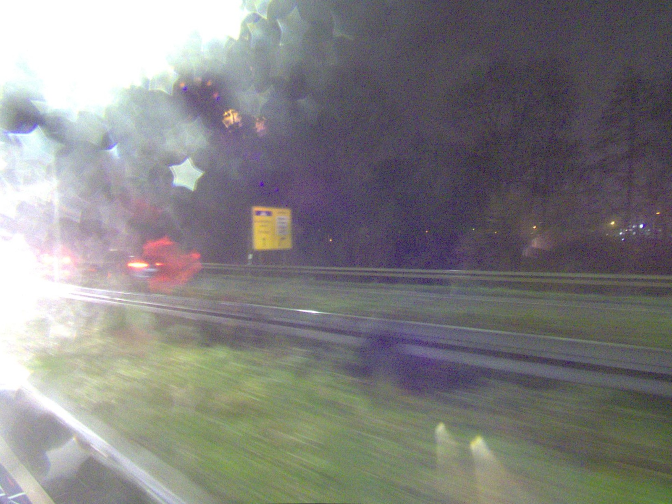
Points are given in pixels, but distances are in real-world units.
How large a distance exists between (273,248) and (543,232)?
12.8 m

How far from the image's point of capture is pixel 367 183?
103ft

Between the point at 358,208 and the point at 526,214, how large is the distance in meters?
19.1

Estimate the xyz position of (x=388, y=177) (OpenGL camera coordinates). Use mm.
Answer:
(4006, 5524, -32272)

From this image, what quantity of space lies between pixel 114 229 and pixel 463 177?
1411 inches

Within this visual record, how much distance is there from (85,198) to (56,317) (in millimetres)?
69016

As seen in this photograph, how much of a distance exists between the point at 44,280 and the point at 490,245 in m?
16.8

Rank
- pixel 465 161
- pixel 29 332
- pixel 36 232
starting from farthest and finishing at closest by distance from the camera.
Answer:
pixel 36 232 > pixel 465 161 > pixel 29 332

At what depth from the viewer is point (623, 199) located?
3268 cm

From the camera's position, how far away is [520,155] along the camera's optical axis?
3855cm

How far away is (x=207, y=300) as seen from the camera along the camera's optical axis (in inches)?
211

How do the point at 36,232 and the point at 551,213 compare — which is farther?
the point at 36,232

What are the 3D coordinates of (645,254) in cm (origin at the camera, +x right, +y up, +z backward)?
(1157, -9, -1630)

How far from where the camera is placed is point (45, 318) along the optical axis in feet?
26.2

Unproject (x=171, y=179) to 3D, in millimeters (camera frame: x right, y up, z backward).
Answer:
(-24331, 10491, -60844)

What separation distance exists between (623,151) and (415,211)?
18674 millimetres

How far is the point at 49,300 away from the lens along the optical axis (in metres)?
9.00

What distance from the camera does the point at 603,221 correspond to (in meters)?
16.4

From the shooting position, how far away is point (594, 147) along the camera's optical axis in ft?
108

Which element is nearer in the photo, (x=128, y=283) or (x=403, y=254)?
(x=128, y=283)

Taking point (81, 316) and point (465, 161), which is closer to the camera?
point (81, 316)

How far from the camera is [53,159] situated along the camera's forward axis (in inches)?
368

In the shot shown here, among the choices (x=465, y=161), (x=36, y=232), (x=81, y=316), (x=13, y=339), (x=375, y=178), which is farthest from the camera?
(x=36, y=232)
